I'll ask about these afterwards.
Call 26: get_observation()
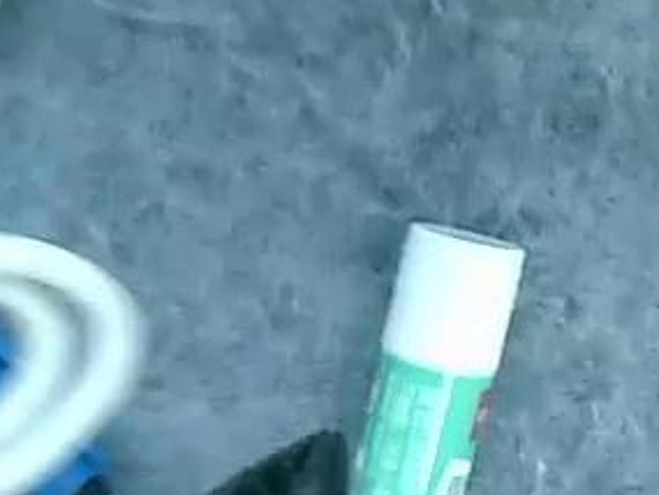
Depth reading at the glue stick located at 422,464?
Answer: Around 17.1 centimetres.
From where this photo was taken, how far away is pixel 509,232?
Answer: Around 18.3 centimetres.
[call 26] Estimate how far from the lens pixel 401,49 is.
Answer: Around 18.5 centimetres.
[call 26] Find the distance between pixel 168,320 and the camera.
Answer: Around 19.8 centimetres.
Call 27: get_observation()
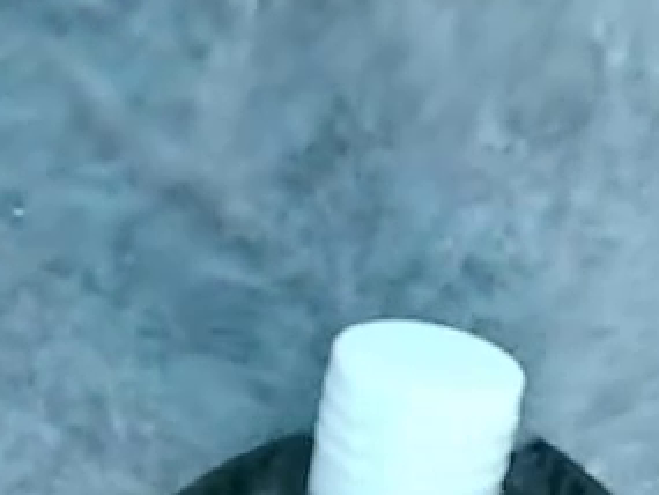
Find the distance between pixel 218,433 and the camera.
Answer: Around 13.9 centimetres.
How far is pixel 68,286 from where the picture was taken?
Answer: Around 13.5 centimetres.
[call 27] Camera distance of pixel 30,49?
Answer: Around 12.6 centimetres.
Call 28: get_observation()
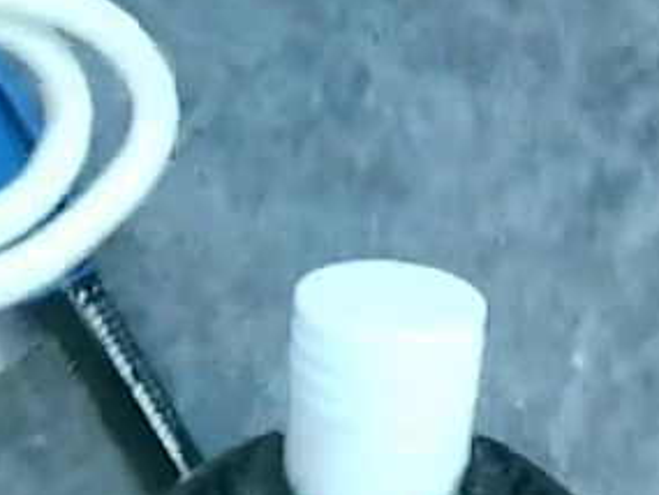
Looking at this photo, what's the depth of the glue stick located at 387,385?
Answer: Around 10.9 centimetres.
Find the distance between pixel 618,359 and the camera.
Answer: Around 16.0 centimetres.
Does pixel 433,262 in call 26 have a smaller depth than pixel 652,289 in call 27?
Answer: Nope.
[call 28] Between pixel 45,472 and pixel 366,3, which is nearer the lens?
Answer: Pixel 366,3.
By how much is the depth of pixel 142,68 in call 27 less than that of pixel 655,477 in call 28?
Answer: 3.8 centimetres.
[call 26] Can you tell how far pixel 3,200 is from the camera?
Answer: Around 20.5 centimetres.
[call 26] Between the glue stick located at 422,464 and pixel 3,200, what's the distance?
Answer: Around 9.5 centimetres.
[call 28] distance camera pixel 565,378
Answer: Around 16.2 centimetres.
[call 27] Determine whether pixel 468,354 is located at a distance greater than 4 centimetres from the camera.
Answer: Yep.
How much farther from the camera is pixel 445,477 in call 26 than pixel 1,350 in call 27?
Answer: 3.3 centimetres.
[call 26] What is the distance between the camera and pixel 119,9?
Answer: Around 19.8 centimetres.
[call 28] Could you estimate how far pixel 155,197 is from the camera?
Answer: Around 16.6 centimetres.
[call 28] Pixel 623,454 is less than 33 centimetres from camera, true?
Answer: Yep.
